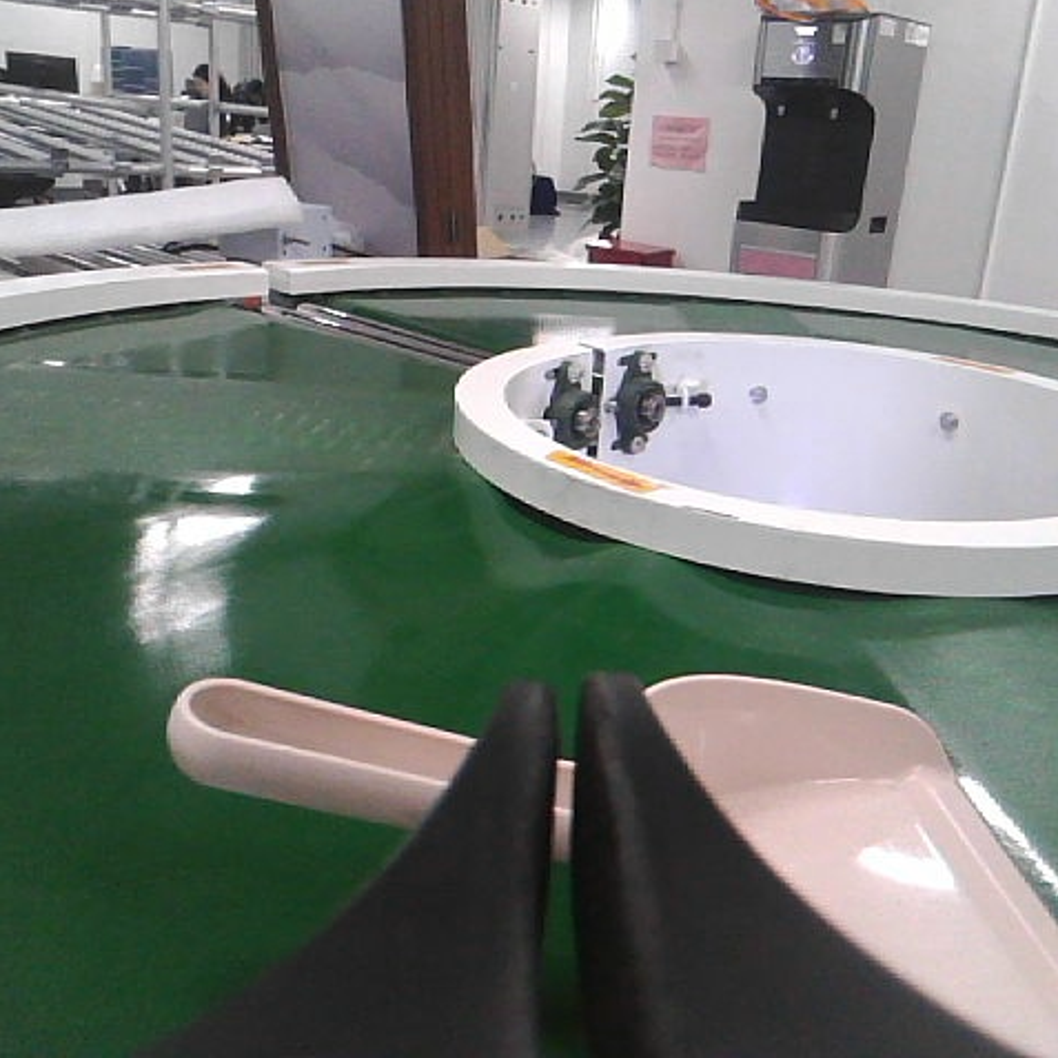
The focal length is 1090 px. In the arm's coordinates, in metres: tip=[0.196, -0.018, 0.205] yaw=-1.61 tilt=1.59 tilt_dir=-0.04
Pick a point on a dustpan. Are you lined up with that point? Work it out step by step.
Dustpan: at (866, 861)
Going straight down, the gripper lands at: (567, 750)
Offset right in the image ≈ 0.120 m
Offset up in the image ≈ 0.214 m (measured in the arm's xy plane; from this camera angle, the point appears below the landing spot)
Image right, in the arm's axes = (cos(yaw), sin(yaw)) = (cos(-1.61), sin(-1.61)) = (-0.039, -0.999)
Image up, in the arm's axes = (-sin(yaw), cos(yaw)) = (0.999, -0.039)
Move = offset right · image right + offset up · image up = 0.120 · (-0.039, -0.999) + 0.214 · (0.999, -0.039) = (0.209, -0.128) m
Goal = tip + move = (0.196, -0.018) + (0.209, -0.128) = (0.405, -0.146) m
Length of the move = √(0.209² + (-0.128)²) = 0.245 m
Lined up (within 0.02 m)? 0.245 ≥ 0.02, so no
